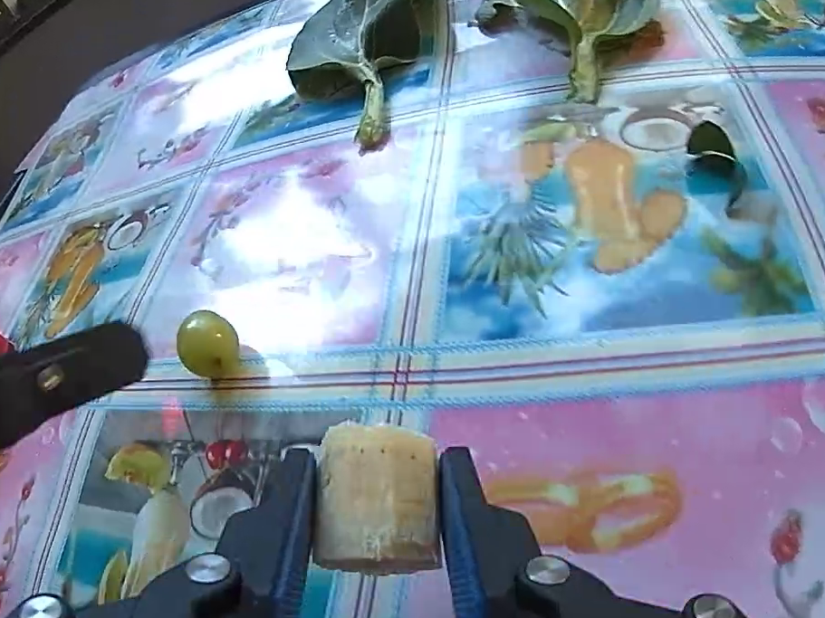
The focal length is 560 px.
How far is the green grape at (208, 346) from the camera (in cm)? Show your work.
Real span ≈ 2.4 cm
Opposite edges: (208, 310), (208, 377)
Span in pixels = 377 - 310 = 67 px
Distance from the camera = focal length * real span / span in pixels = 560 * 2.4 / 67 = 20.1 cm
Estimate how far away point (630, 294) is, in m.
0.159
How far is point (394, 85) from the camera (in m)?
0.283
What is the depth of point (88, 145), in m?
0.429
